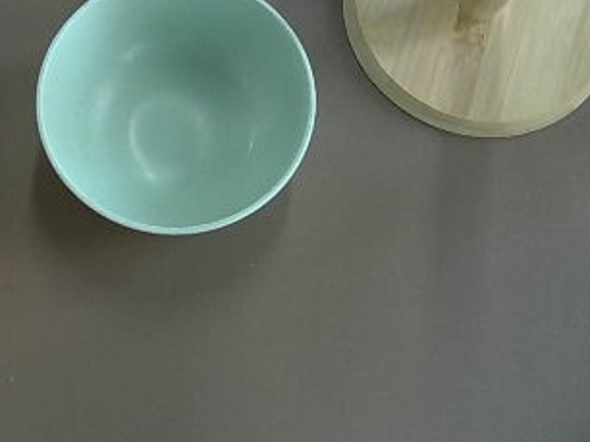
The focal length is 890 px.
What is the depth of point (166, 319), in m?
0.454
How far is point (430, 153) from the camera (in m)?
0.479
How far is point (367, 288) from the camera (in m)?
0.458
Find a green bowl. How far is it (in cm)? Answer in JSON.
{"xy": [174, 93], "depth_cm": 47.4}
